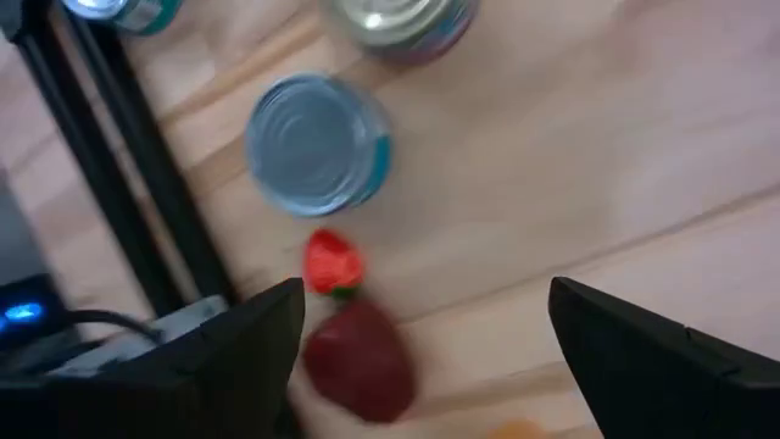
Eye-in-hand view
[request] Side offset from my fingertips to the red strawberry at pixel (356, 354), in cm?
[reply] left by 3
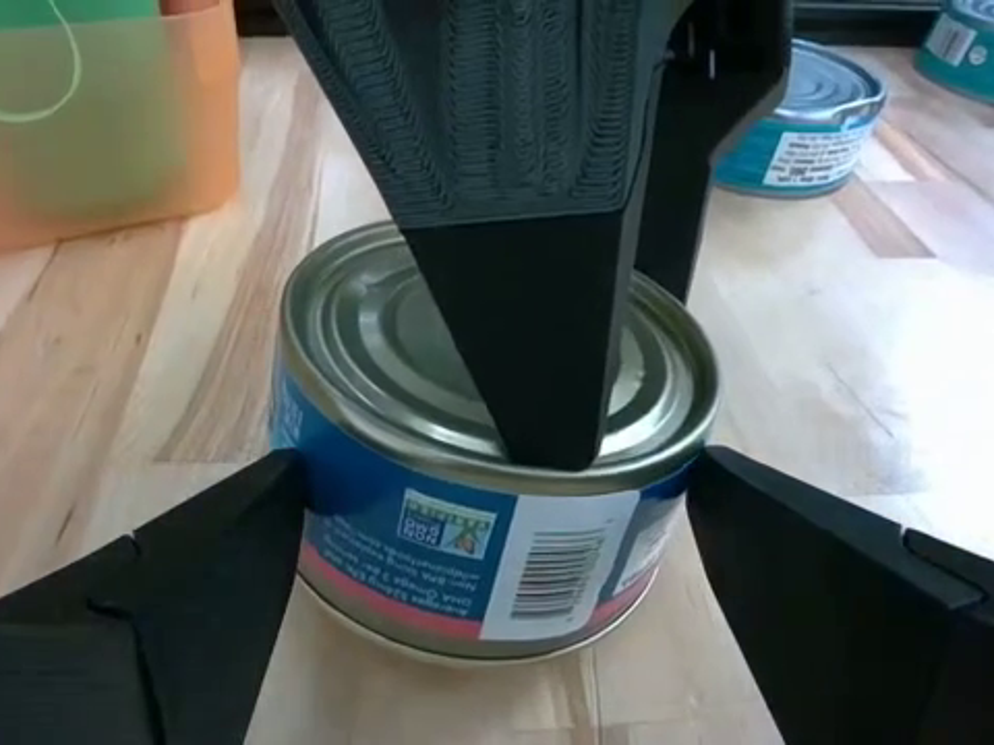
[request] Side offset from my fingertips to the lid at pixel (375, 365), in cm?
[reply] left by 2
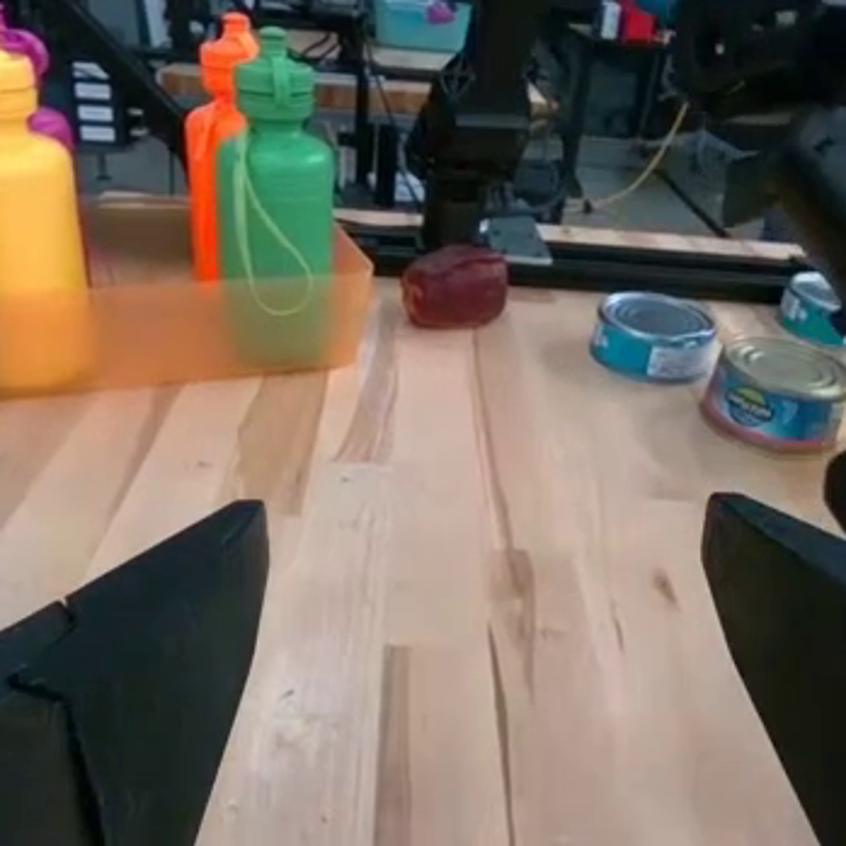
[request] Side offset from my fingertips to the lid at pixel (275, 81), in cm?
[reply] left by 10
